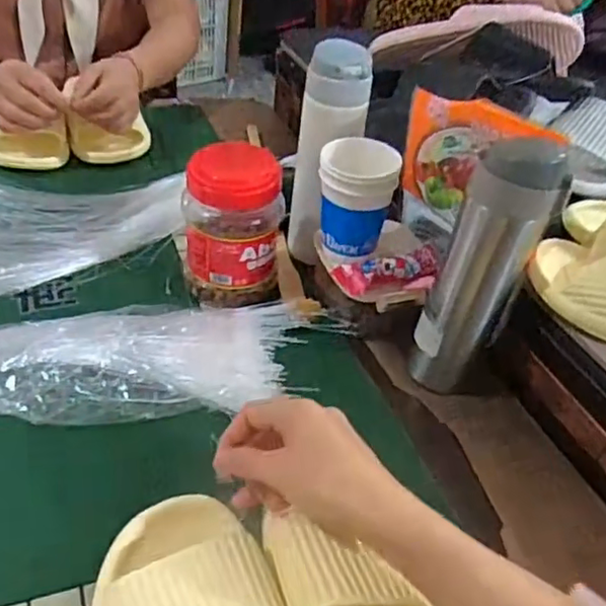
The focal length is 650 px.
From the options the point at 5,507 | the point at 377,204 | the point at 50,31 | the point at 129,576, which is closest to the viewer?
the point at 129,576

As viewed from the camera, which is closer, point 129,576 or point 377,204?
point 129,576

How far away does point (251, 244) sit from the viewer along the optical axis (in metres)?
0.610

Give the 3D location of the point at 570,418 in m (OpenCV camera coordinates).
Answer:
(0.222, 0.096, 0.537)

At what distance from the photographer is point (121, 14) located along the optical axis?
1075 mm

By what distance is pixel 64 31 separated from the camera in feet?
3.478

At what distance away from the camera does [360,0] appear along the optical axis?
4.658 feet

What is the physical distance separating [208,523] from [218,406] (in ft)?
0.404

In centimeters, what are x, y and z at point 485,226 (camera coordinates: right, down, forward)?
(14.3, -6.0, 50.6)

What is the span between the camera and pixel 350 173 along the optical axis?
58.0cm

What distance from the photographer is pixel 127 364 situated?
0.538 meters

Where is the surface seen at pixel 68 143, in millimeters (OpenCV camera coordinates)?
(-312, -212, 859)

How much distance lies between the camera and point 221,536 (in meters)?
0.396

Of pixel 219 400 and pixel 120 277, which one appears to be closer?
pixel 219 400

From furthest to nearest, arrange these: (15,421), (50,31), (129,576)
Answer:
(50,31) > (15,421) > (129,576)

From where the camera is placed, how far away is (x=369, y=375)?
0.585 metres

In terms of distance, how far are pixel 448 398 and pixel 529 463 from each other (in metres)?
0.085

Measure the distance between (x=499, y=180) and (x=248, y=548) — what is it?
0.315m

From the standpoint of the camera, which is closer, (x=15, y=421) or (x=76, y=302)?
(x=15, y=421)

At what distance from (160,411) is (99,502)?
0.084 metres

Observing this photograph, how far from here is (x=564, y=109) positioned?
29.41 inches

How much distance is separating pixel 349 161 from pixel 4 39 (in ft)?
2.496

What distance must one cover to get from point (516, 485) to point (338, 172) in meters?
0.306
